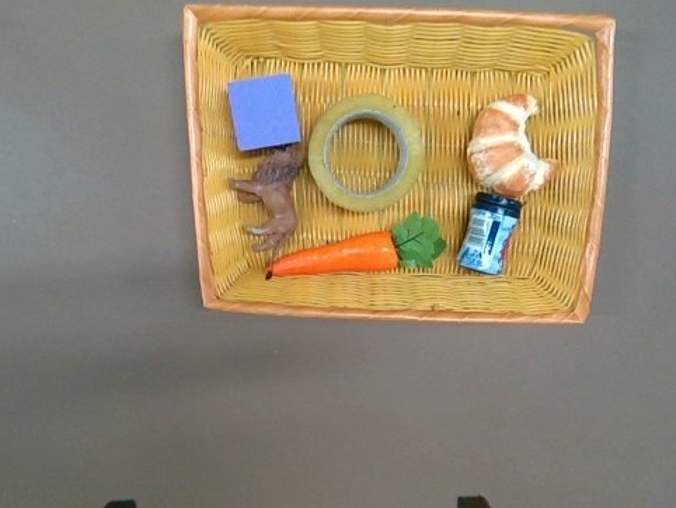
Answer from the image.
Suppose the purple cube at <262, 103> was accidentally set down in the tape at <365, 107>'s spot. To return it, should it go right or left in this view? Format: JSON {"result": "left"}
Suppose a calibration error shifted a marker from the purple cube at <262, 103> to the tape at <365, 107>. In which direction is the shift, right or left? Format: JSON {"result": "right"}
